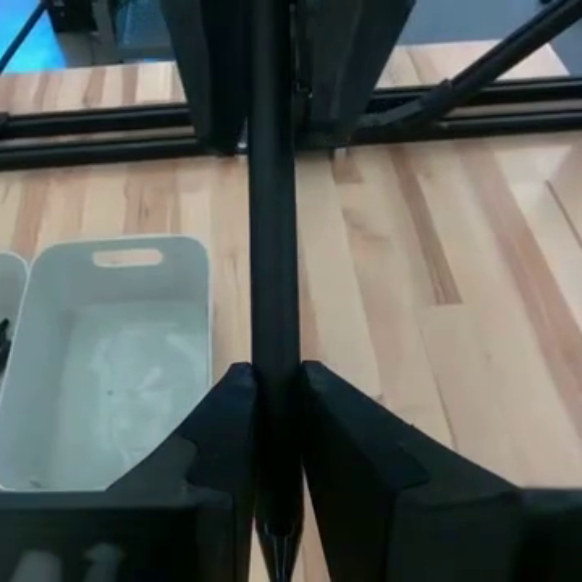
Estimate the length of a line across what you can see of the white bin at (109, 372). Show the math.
Physical span ≈ 15.4 cm
Edges: (10, 363), (209, 363)
Span in the image = 209 - 10 = 199 px
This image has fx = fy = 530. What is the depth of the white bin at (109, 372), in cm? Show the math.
Depth = focal length * physical span / span in the image = 530 * 15.4 / 199 = 41.0 cm
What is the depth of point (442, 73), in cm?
63.6
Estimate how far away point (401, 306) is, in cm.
46.0
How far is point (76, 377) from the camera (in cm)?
43.3
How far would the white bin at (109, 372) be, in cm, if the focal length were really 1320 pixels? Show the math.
Depth = focal length * physical span / span in the image = 1320 * 15.4 / 199 = 102.2 cm
